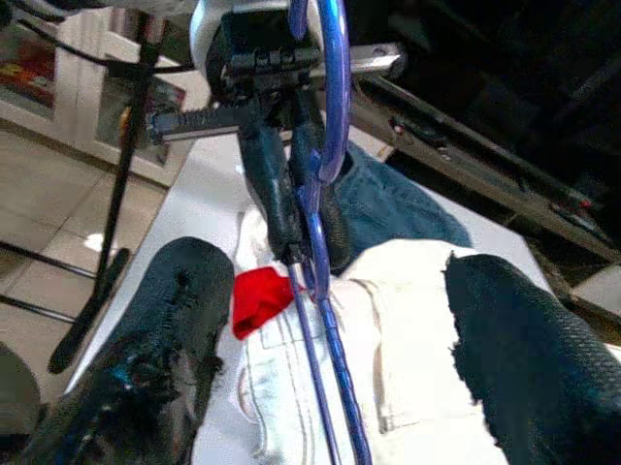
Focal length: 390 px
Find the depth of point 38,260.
It's roughly 38.5 in from the lens.

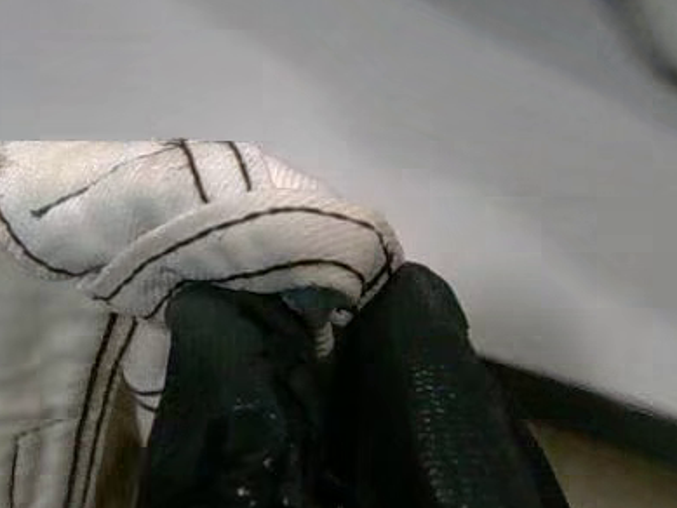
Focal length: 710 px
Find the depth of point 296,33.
It's roughly 7.4 in from the lens.

